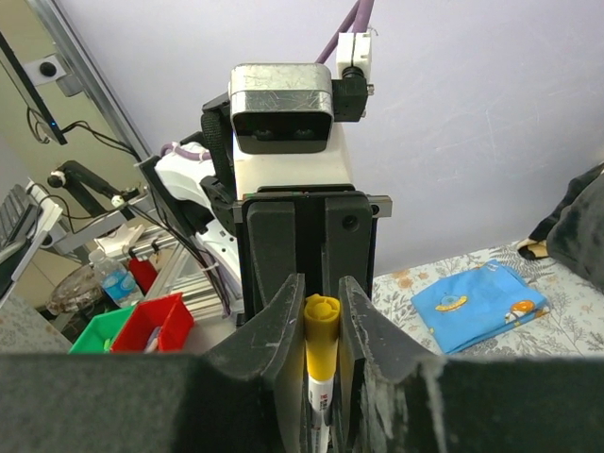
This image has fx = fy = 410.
With a barrier placed midway between the blue flat card at [478, 302] and the yellow cap at [322, 326], which side of it in the image, right or left, would the arm reach to grab the blue flat card at [478, 302]? Answer: Right
Moving the yellow cap at [322, 326] and the blue flat card at [478, 302] only sideways so that one eclipses the other as seen from the camera, which does the eclipsing, the blue flat card at [478, 302] or the yellow cap at [322, 326]? Answer: The yellow cap
Which of the blue flat card at [478, 302] or the yellow cap at [322, 326] would a right-to-left scan of the image pass over second? Answer: The yellow cap
